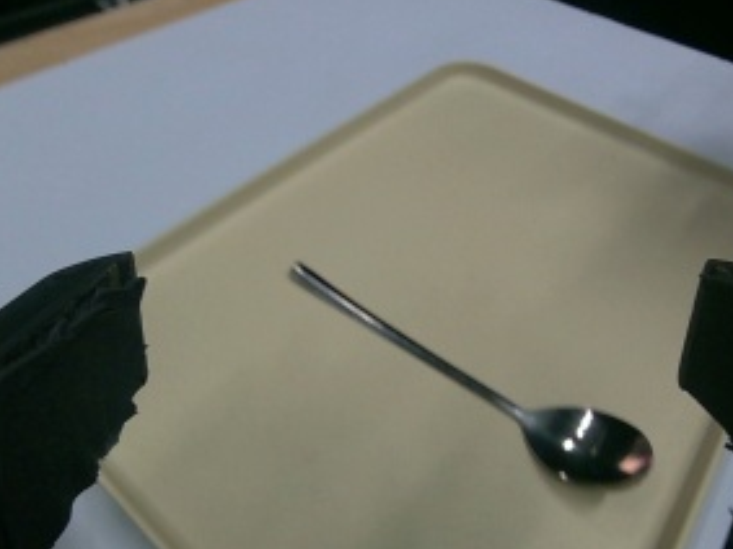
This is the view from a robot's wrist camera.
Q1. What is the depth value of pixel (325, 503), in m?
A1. 0.217 meters

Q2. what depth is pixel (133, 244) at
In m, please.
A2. 0.299 meters

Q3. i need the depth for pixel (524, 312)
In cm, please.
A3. 28.8 centimeters

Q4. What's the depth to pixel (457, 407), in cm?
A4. 24.9 centimeters

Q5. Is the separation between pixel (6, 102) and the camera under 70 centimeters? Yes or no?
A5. yes

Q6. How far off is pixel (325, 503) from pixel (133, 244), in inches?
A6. 6.8 inches

